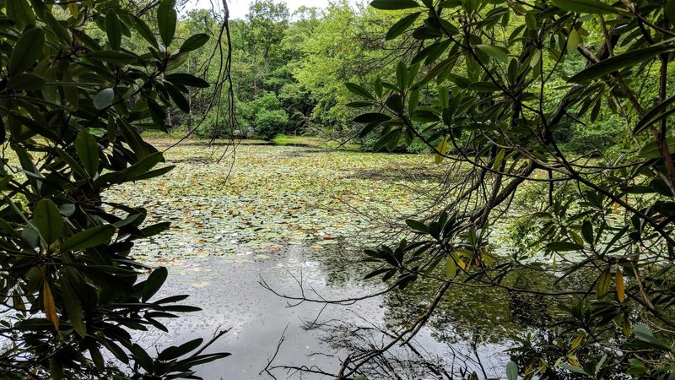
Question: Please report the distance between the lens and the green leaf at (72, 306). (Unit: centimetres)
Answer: 100.9 cm

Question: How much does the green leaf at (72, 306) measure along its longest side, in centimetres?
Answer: 13.8 cm

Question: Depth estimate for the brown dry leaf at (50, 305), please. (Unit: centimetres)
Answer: 99.4 cm

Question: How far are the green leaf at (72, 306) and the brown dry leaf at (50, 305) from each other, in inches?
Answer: 1.7 in

